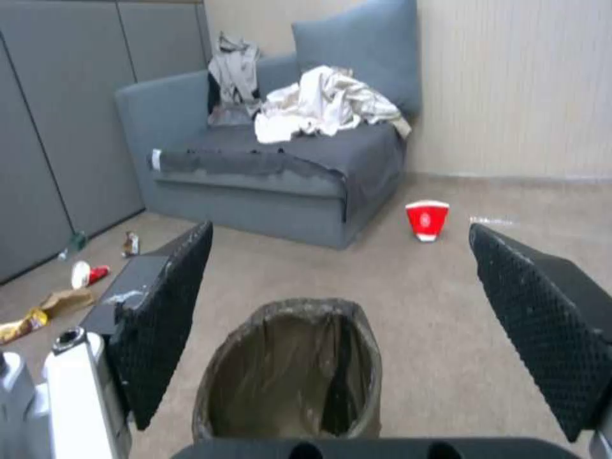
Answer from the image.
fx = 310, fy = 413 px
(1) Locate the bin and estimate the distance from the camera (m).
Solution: (293, 370), 0.6 meters
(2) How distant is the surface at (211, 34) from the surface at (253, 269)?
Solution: Best guess: 1.5 meters.
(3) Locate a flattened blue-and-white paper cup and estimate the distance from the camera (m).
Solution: I don't see any flattened blue-and-white paper cup in this image.
